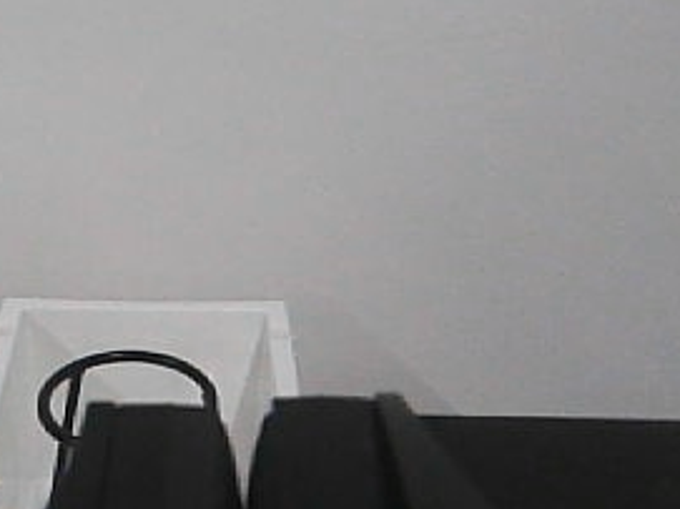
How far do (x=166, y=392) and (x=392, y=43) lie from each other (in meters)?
0.23

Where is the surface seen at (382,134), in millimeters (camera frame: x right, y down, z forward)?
(24, -68, 704)

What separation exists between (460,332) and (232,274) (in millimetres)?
145

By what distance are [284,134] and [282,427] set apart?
59.6 cm

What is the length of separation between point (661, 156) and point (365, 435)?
0.65m

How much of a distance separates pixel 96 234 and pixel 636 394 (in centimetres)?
35.1

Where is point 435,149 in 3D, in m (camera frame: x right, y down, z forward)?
(0.055, -0.060, 0.711)

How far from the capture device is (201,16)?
2.170ft

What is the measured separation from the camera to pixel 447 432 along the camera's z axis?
78.0cm

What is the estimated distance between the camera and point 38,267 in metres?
0.72

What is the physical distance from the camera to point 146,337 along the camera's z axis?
26.34 inches

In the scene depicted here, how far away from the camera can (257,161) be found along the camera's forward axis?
2.310ft

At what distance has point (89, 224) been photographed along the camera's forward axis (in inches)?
28.00

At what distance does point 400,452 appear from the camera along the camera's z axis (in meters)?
0.10

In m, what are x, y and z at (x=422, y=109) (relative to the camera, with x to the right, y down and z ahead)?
(0.047, -0.082, 0.700)

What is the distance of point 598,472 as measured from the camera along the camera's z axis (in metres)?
0.75

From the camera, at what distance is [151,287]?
73.4cm

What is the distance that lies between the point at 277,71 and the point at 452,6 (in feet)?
0.34
